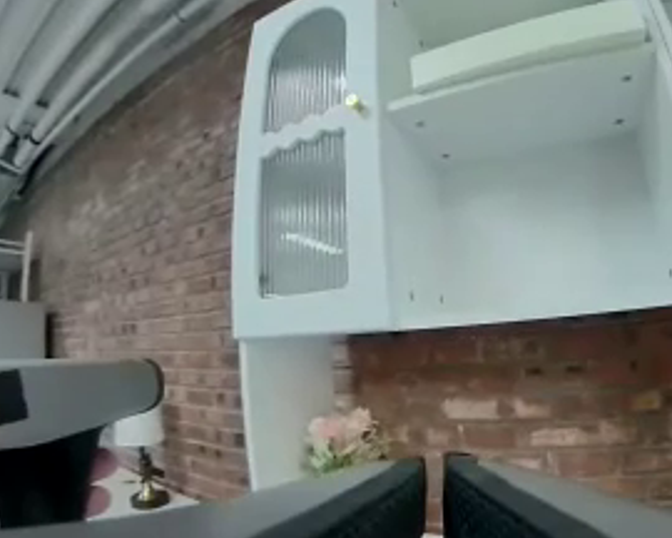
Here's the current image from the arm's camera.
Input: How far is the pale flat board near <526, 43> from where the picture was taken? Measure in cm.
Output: around 39.3 centimetres
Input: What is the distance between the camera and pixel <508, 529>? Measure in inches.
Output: around 2.9 inches
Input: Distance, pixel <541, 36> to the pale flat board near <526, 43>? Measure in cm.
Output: around 2.2 centimetres
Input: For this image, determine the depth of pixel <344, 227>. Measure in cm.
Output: around 52.8 centimetres
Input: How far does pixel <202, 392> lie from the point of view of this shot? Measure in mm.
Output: around 1185 millimetres
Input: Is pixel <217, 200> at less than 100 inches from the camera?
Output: yes
